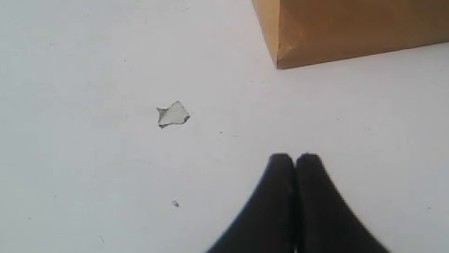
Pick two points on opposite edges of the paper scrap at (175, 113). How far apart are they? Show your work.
Real size ≈ 1.9 cm
Edge pixels: (158, 120), (186, 110)
Size in pixels = √((186 − 158)² + (120 − 110)²) = 30 px
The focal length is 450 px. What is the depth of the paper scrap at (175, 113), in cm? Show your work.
Distance from the camera = focal length × real size ÷ size in pixels = 450 × 1.9 ÷ 30 = 28.5 cm
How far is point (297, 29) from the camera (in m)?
0.322
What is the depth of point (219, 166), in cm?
27.6
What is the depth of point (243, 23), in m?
0.387
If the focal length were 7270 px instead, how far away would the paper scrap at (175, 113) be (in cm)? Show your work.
Distance from the camera = focal length × real size ÷ size in pixels = 7270 × 1.9 ÷ 30 = 460.4 cm
